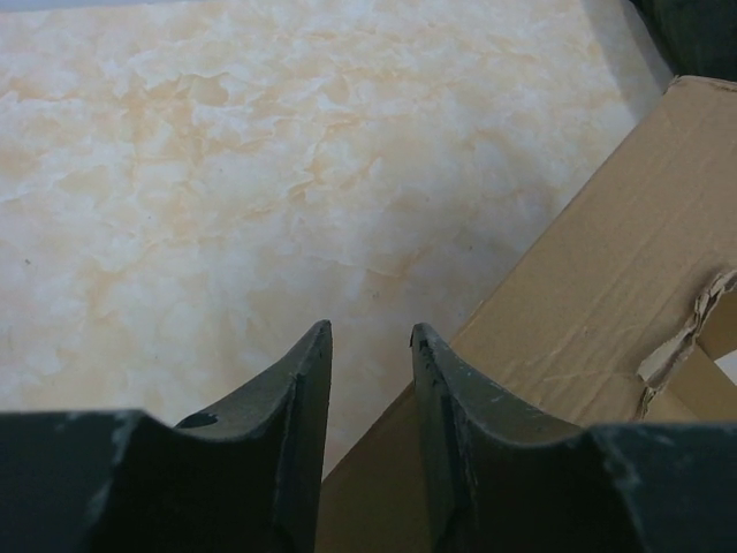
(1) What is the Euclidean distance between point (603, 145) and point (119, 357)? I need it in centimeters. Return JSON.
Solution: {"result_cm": 42.9}
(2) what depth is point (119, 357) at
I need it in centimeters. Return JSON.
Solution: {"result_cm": 28.8}
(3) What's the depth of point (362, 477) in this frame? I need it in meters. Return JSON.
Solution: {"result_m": 0.136}
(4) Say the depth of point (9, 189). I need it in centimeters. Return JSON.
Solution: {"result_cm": 29.6}
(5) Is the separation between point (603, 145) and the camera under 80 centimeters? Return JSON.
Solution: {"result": true}
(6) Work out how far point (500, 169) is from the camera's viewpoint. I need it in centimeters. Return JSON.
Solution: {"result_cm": 37.8}
